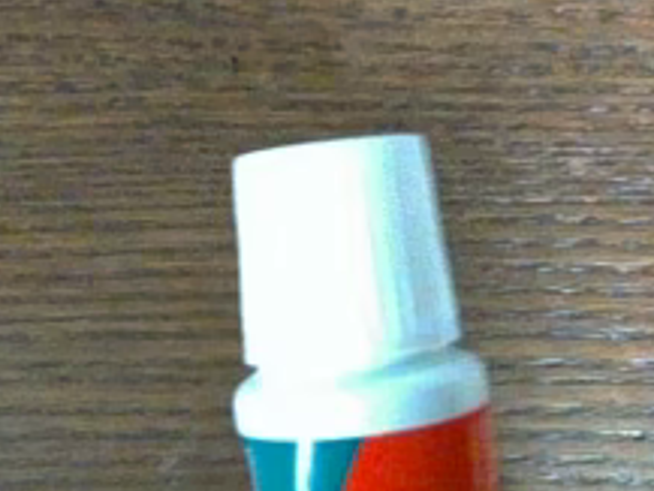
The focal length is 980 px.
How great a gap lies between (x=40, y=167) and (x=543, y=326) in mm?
52

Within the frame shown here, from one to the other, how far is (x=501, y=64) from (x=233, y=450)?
0.152ft

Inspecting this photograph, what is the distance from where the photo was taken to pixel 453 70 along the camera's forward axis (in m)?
0.097

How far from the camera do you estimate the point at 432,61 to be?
97mm

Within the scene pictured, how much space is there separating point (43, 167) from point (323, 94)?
1.10 inches

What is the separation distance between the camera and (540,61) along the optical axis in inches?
3.84

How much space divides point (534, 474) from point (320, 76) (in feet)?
0.148

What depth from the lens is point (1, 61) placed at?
0.097 m

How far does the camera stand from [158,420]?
3.79 inches

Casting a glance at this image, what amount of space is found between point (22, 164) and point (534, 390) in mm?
55

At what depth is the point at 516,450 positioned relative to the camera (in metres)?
0.097

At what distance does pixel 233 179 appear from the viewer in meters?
0.097

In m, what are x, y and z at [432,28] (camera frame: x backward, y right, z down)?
(-0.098, 0.010, -0.021)

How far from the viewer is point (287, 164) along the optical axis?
0.083m

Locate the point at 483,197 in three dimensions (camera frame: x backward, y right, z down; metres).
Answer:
(-0.097, 0.016, -0.005)

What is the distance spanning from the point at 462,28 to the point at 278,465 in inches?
1.84

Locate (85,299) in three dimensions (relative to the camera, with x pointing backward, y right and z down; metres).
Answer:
(-0.097, -0.023, 0.005)

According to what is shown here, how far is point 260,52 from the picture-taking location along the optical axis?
97 millimetres
